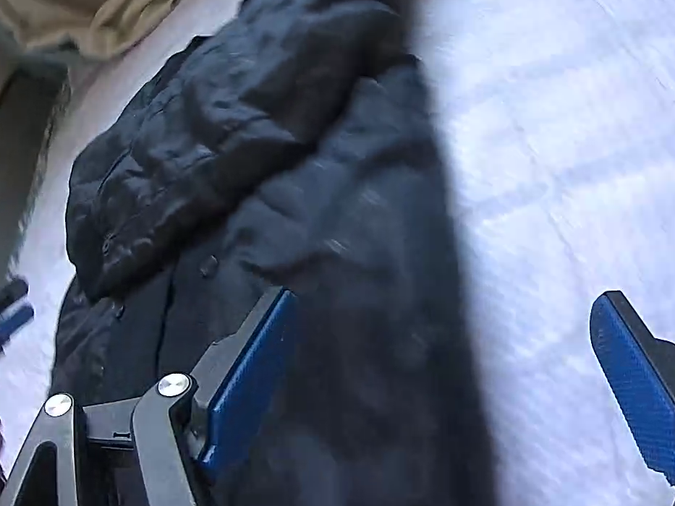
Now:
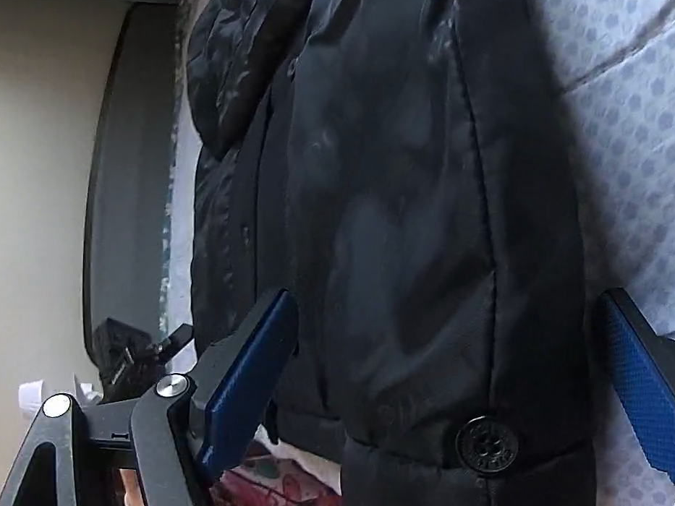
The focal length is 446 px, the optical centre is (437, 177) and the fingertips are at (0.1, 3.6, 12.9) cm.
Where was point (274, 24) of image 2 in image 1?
[192, 213]
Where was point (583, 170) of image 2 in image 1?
[488, 431]
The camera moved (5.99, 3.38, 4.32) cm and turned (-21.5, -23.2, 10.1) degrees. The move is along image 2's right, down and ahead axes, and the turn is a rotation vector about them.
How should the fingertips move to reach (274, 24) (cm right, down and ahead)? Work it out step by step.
Match in image 1: (192, 213)
Lens distortion: too large to triangulate
Depth by eye ≈ 28.2 cm
Right of the camera ≈ -11.3 cm
Down from the camera ≈ -10.6 cm
Offset = (right, down, depth) − fingertips = (-11.3, -10.6, 28.2) − (0.1, 3.6, 12.9) = (-11.4, -14.2, 15.3) cm
Would the fingertips close on that exact spot? no
